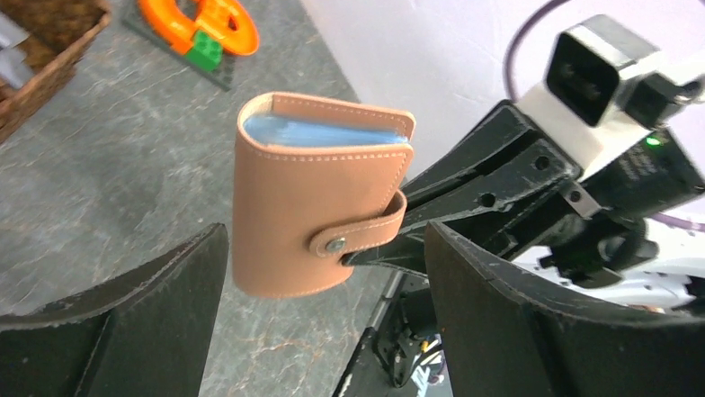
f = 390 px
how far forward must the claw go to be level with the card holder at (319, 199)
In inches, please. -> 0.6 inches
Would the gripper have to move left or right to meet the green brick? -> left
What is the distance between the camera and the green brick, in inches? -> 16.2 inches
